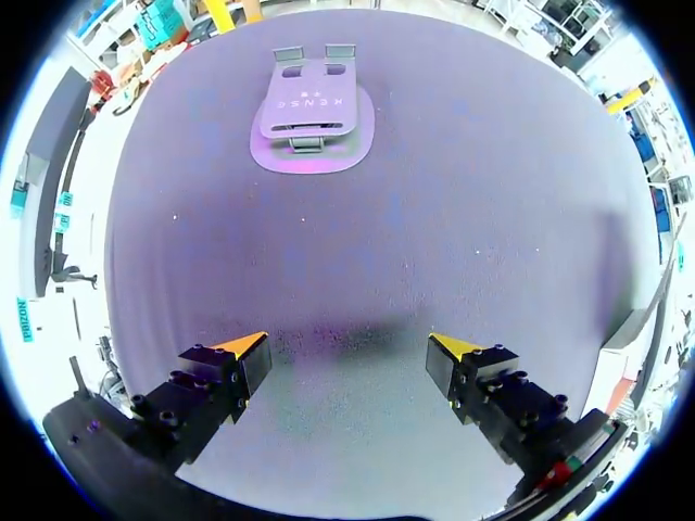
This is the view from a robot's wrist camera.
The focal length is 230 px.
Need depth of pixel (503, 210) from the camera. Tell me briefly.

The z-distance from the camera to pixel (503, 210) is 13.3 centimeters.

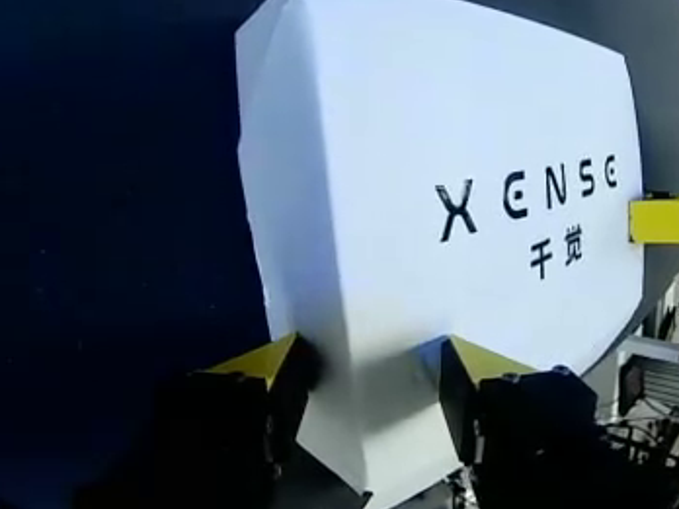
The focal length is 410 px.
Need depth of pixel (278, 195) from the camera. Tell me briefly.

The z-distance from the camera to pixel (278, 195) is 10.5 centimeters.

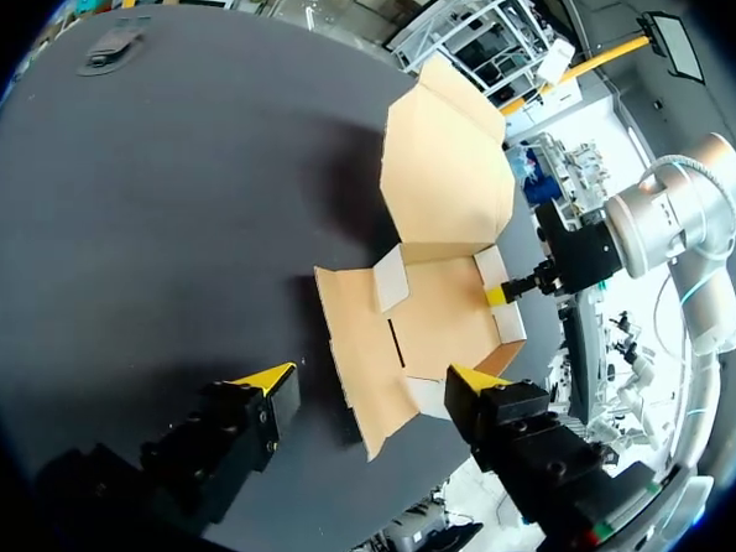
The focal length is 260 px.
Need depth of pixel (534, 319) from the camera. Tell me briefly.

The z-distance from the camera to pixel (534, 319) is 45.5 centimeters.

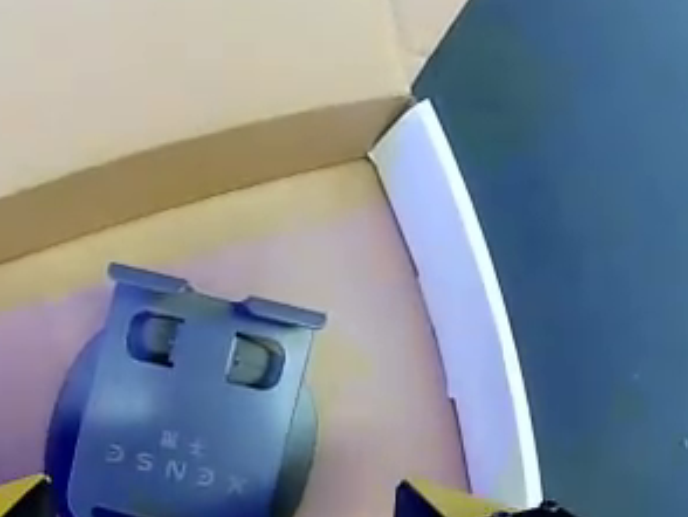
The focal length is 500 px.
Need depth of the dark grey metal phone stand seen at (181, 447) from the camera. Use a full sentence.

The z-distance from the camera to the dark grey metal phone stand seen at (181, 447) is 11.9 centimeters.

